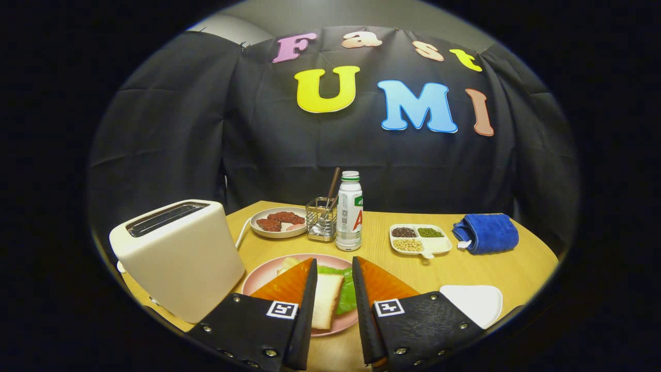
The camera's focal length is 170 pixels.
**Question:** Range to point (299, 133)?
A. 125 centimetres
B. 414 centimetres
C. 69 centimetres
D. 227 centimetres
**Answer:** C

**Question:** Is point (278, 260) nearer to the point the photo was taken from than point (410, 194)?
A. Yes
B. No
**Answer:** A

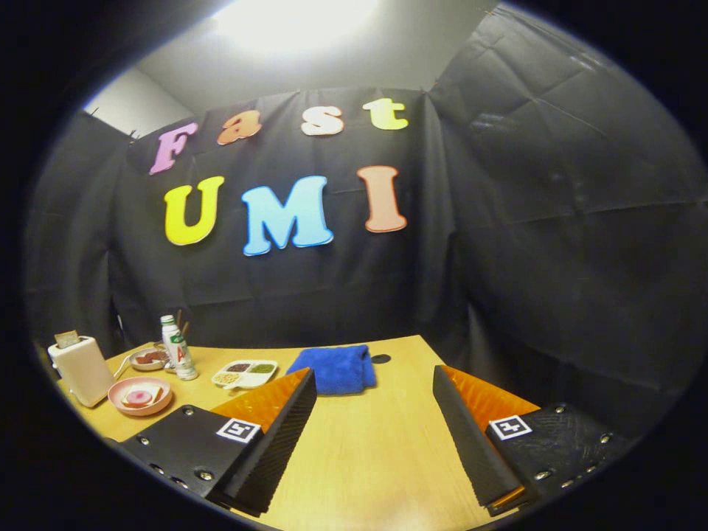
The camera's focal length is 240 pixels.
**Question:** Range to point (405, 110)?
A. 33 centimetres
B. 64 centimetres
**Answer:** B

**Question:** Is point (485, 212) nearer to the point the photo was taken from than point (444, 196)?
A. Yes
B. No
**Answer:** A

